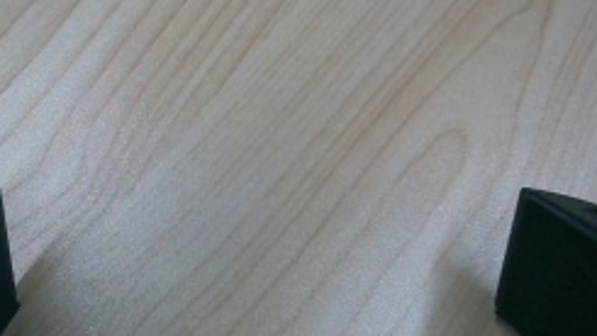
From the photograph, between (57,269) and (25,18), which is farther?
(25,18)

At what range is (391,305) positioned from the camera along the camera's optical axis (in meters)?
0.102

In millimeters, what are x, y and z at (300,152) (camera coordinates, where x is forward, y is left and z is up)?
(115, 0, 3)

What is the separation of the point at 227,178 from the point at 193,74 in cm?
2.8

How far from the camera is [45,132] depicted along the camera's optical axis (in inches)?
4.25

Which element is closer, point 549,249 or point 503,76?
point 549,249

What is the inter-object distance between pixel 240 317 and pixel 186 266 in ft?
0.046

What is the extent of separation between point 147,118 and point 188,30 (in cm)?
2.6

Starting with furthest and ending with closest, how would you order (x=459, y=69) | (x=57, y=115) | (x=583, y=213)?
(x=459, y=69)
(x=57, y=115)
(x=583, y=213)

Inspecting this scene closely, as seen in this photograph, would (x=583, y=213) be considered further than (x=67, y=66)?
No

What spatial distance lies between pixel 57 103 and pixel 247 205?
4.8 cm

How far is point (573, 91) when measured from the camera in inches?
5.24

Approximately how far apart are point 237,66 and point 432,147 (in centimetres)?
4.7

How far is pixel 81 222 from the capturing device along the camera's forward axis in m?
0.100

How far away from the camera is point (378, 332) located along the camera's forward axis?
0.099 m

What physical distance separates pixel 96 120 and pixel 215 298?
47mm

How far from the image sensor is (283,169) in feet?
0.369

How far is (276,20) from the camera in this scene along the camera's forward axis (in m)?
0.131

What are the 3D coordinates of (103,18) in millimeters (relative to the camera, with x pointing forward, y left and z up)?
(124, 47, 36)

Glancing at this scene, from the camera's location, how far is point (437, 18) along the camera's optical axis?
0.455ft

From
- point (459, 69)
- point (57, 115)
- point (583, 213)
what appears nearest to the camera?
point (583, 213)

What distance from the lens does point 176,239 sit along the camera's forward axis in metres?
0.101

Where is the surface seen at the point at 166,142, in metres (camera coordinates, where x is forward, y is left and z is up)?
(0.111, 0.028, 0.006)
